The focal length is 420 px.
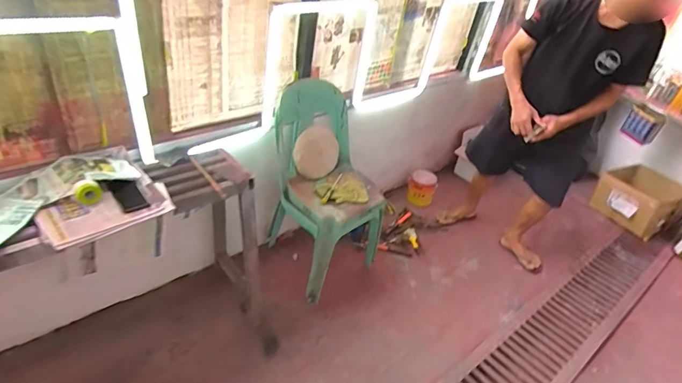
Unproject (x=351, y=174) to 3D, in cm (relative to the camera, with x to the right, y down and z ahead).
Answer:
(4.8, -7.8, 194.4)

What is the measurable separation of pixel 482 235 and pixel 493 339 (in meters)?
0.731

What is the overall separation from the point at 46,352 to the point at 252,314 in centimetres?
79.2

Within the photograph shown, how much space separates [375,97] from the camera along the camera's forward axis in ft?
7.116

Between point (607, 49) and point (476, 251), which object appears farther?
point (476, 251)

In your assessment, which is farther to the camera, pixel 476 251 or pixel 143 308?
pixel 476 251

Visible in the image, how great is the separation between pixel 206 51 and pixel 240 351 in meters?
1.156

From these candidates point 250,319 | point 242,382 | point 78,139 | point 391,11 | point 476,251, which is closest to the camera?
point 78,139

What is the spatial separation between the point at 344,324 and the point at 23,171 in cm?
132.5

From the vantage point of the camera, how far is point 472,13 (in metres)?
2.417

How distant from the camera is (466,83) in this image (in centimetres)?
269.3

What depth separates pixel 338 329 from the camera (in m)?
1.825

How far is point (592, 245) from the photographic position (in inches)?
97.59

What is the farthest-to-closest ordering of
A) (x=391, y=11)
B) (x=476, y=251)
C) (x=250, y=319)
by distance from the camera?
1. (x=476, y=251)
2. (x=391, y=11)
3. (x=250, y=319)

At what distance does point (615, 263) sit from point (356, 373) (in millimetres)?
1692

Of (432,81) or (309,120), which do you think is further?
(432,81)

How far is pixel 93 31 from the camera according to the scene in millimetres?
1260

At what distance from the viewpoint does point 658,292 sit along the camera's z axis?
2232 millimetres

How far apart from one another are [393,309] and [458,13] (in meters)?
1.629

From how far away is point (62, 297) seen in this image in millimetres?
1721

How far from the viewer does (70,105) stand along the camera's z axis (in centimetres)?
141.2

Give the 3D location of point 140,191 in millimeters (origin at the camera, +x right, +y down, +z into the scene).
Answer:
(-640, -1, 1353)

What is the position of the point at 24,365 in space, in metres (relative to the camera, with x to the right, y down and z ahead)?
(-1.185, 0.652, 1.585)
